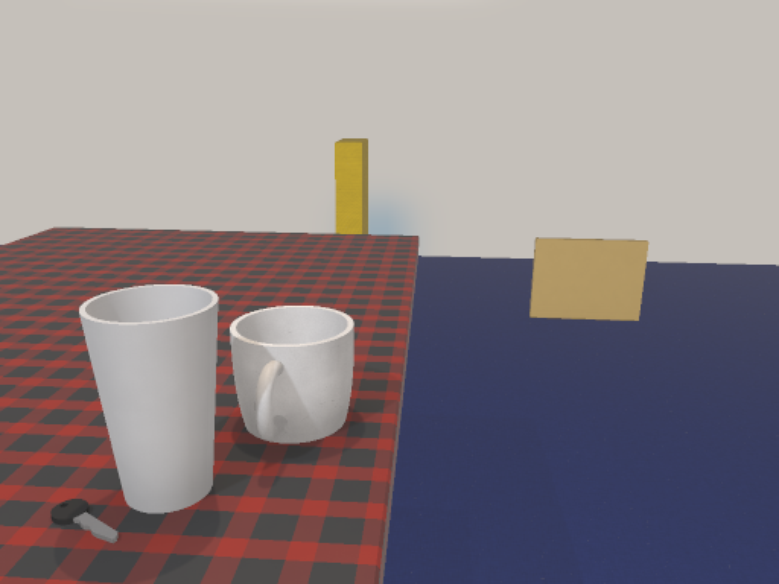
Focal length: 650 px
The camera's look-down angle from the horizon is 17°.
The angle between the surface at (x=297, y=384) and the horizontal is 88°.
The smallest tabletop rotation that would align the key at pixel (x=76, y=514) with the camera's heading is 65°.
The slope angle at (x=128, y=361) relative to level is 85°.
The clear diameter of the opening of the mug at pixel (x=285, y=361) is 74 mm.
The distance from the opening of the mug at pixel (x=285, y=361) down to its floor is 66 mm.
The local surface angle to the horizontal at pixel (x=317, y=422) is 81°.
